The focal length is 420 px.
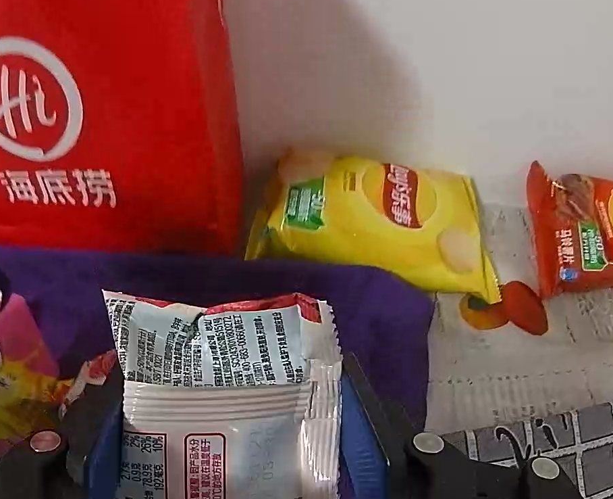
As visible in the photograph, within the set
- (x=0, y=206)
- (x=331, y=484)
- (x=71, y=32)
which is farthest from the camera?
(x=0, y=206)

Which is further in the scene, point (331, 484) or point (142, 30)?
point (142, 30)

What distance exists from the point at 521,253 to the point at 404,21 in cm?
21.8

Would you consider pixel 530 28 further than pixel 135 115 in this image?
Yes

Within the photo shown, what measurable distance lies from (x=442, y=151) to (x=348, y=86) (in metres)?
0.104

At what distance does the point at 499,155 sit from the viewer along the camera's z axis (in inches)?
13.69

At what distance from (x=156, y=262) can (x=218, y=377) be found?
18.9 cm

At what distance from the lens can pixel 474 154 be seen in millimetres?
347

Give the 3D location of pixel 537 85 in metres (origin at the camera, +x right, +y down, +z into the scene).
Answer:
(0.201, -0.136, 0.295)

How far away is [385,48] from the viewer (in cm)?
28.1

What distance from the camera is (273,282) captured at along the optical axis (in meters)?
0.269

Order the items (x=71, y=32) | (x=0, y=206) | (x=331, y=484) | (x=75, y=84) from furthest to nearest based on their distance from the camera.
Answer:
1. (x=0, y=206)
2. (x=75, y=84)
3. (x=71, y=32)
4. (x=331, y=484)

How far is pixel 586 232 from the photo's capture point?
0.304 metres

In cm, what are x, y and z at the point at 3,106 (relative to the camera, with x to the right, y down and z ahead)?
(-17.3, -8.6, 18.4)

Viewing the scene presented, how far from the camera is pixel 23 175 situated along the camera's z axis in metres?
0.224

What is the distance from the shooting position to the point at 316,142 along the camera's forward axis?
0.340m

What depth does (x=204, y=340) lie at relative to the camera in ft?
0.316

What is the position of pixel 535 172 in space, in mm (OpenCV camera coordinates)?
(219, -71, 348)

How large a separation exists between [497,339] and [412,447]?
0.238 meters

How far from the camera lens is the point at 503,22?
0.846ft

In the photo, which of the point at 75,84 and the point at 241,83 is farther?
the point at 241,83

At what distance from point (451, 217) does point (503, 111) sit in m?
0.110

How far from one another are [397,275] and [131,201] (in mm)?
176
